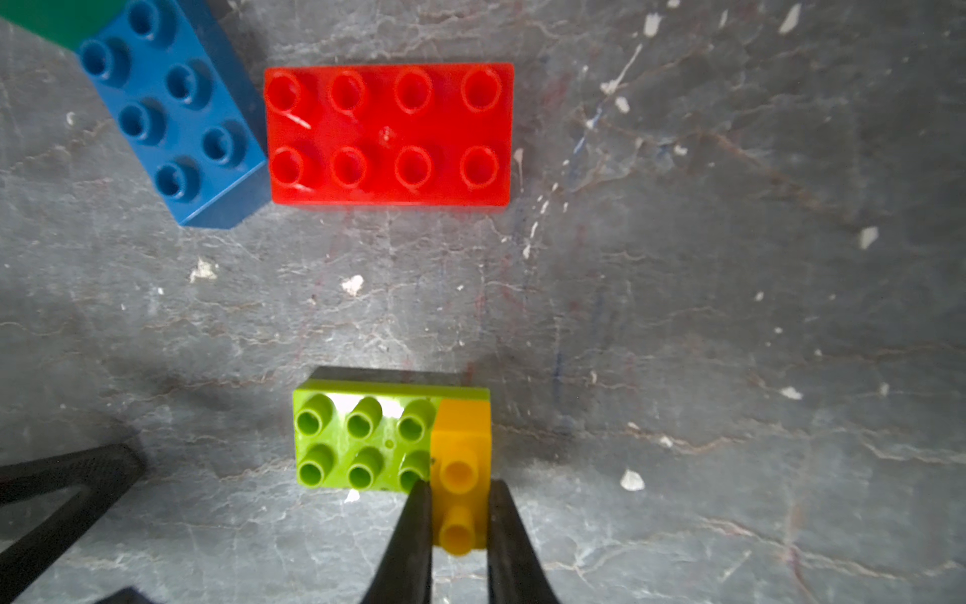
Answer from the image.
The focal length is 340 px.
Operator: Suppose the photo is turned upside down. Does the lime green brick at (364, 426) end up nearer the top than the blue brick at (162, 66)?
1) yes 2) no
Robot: 1) yes
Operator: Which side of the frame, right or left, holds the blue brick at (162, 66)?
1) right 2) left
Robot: 2) left
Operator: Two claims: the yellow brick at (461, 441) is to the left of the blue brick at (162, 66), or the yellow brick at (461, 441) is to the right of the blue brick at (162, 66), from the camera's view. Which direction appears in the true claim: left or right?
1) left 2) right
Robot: 2) right
